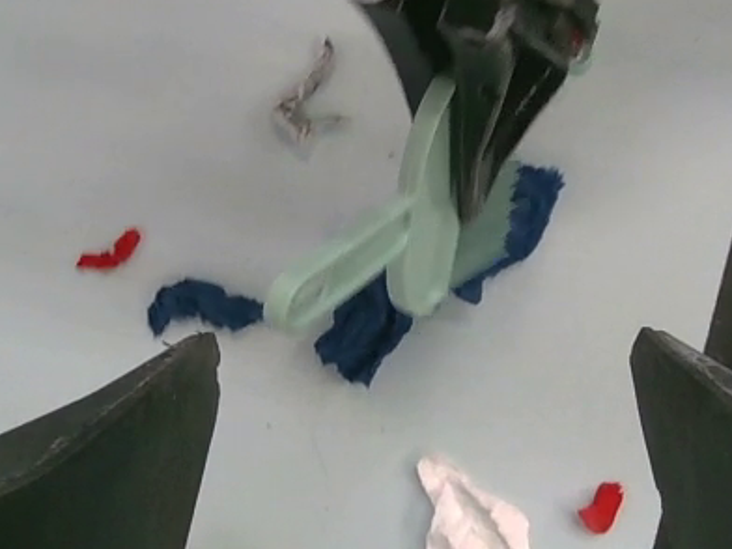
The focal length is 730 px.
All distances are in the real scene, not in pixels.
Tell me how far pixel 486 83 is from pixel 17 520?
21.4 centimetres

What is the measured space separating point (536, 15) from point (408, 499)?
1.190ft

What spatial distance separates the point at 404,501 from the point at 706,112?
0.343 m

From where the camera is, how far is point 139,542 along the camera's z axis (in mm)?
109

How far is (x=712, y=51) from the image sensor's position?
490 millimetres

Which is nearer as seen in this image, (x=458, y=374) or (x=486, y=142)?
(x=486, y=142)

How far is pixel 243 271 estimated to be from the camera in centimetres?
56.3

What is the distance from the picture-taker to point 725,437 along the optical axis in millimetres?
97

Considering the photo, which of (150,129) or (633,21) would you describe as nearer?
(633,21)

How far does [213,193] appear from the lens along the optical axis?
579mm

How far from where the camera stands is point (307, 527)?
523 mm

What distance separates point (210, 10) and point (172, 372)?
54.2 cm

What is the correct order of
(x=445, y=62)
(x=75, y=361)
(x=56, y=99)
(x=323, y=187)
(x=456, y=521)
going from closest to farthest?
(x=445, y=62) → (x=456, y=521) → (x=323, y=187) → (x=75, y=361) → (x=56, y=99)

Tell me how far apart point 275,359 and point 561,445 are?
0.213 metres

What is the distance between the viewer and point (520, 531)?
47.7 centimetres

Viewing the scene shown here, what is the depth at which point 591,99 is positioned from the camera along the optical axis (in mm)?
509

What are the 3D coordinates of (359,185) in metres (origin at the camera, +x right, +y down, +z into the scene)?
(-0.004, -0.067, 0.547)

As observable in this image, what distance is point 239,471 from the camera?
21.35 inches

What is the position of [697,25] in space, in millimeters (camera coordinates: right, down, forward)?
(237, -179, 495)

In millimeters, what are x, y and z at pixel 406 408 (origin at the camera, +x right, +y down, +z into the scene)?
(29, 93, 515)

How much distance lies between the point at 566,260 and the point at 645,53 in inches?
6.36

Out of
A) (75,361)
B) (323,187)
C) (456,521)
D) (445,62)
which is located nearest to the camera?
(445,62)

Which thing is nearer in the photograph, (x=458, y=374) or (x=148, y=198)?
(x=458, y=374)
